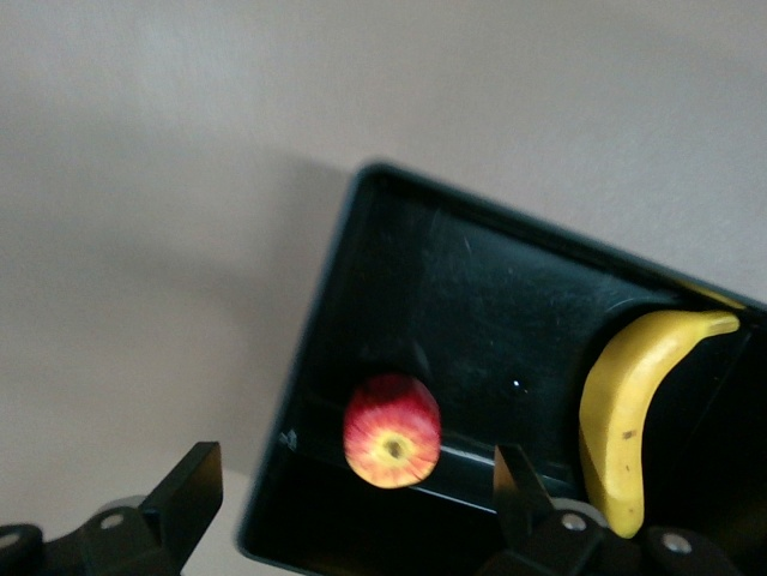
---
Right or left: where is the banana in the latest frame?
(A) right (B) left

A

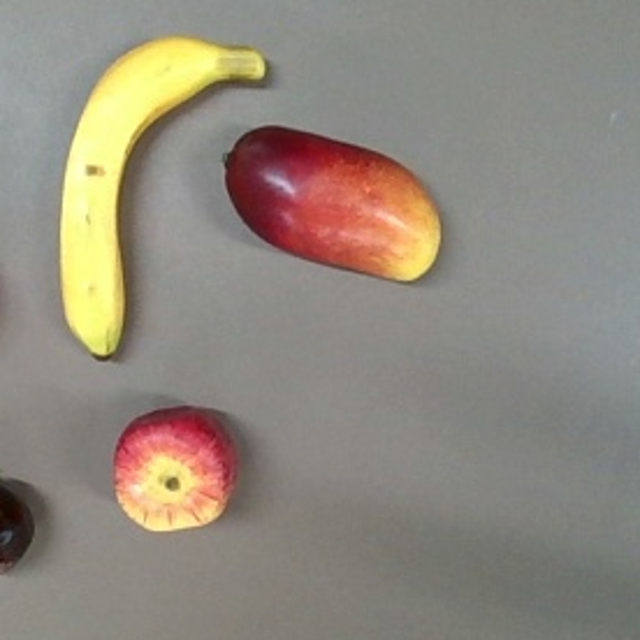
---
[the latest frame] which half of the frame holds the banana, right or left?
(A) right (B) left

B

